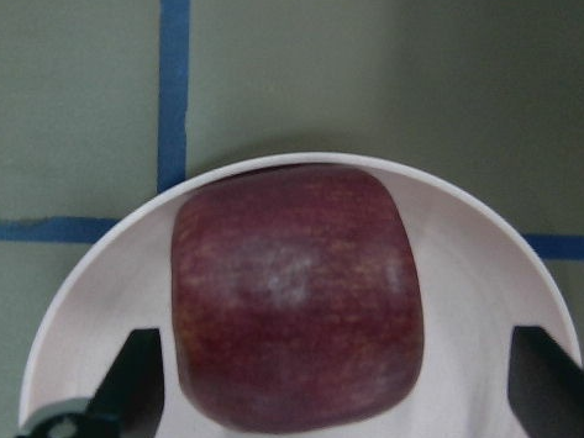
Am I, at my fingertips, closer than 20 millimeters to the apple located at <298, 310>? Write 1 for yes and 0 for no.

0

